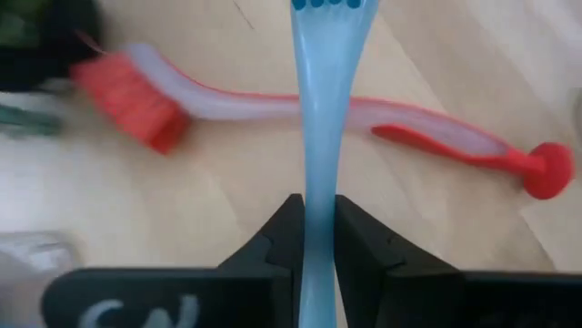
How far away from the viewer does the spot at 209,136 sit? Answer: 19.1 cm
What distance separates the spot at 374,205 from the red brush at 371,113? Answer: 5.3 cm
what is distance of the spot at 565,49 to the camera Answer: 17.6 cm
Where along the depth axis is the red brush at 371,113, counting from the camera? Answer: 17.0 cm
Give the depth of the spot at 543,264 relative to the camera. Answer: 15.9 cm
